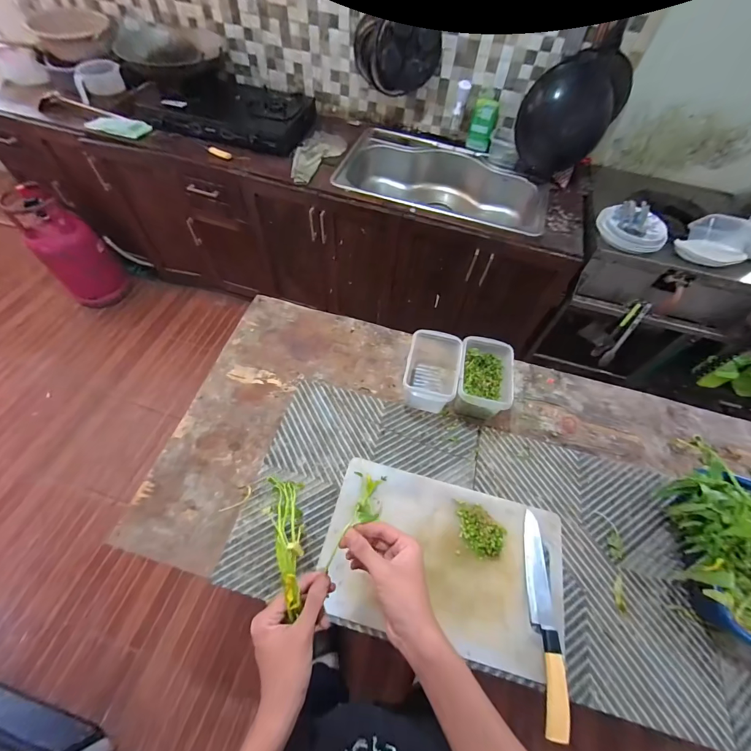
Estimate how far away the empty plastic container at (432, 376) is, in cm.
73.1
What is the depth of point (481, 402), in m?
0.679
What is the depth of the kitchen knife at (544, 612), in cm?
54.4
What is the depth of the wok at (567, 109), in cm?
126.8
